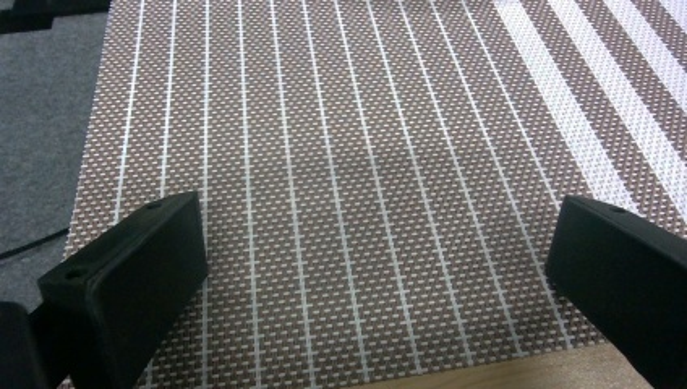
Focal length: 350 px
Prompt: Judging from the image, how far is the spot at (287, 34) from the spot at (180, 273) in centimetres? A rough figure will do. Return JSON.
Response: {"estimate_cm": 10}

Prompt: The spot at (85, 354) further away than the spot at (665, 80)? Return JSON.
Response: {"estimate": false}

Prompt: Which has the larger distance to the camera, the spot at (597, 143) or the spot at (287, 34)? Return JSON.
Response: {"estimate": "spot at (287, 34)"}

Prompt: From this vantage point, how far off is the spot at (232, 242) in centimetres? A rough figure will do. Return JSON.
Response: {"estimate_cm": 10}

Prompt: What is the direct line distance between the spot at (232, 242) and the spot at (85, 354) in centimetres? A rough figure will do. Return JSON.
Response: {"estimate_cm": 5}

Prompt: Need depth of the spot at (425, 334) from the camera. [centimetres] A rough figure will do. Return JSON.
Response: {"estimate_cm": 9}

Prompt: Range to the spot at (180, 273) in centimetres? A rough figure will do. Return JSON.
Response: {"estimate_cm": 7}

